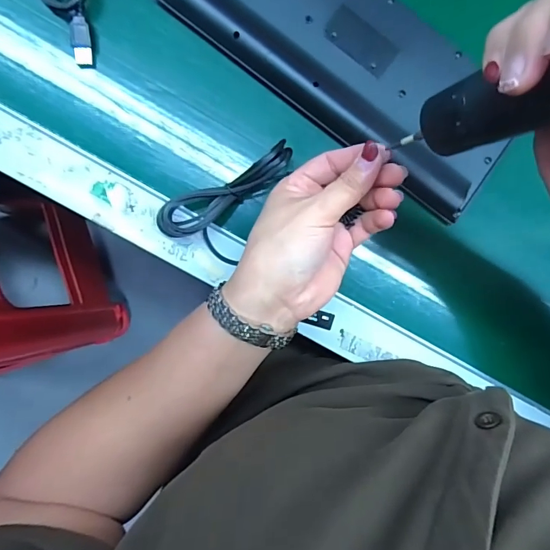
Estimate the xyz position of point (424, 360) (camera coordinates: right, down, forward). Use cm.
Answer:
(12.5, 7.1, 33.3)

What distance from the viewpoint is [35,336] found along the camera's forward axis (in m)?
0.791

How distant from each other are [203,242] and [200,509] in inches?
7.47

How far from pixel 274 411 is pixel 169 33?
34.1 centimetres

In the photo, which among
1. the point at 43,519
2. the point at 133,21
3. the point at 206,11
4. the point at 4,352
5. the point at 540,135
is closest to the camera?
the point at 540,135

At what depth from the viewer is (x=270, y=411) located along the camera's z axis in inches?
10.75

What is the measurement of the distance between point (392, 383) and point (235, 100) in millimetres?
322

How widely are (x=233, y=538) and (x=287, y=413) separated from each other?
0.089m

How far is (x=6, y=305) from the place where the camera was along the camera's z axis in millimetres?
710

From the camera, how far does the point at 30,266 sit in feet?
3.690

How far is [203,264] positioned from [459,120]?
8.60 inches

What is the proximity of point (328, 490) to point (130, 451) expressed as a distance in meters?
0.132

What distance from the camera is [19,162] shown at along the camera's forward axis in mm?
333

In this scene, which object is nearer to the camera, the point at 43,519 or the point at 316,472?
the point at 316,472

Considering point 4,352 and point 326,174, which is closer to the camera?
point 326,174

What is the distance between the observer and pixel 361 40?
32.4cm

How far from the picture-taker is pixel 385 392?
290mm

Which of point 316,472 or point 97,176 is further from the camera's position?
point 97,176

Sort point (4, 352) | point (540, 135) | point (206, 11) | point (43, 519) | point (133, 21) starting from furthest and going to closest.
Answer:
point (4, 352) → point (133, 21) → point (206, 11) → point (43, 519) → point (540, 135)

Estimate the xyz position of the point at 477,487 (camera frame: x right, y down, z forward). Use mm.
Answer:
(89, 92, 175)

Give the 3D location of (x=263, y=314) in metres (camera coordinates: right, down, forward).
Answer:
(-0.005, 0.024, 0.262)

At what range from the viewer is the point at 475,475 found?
0.180 metres

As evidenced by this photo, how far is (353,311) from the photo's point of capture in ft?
1.113
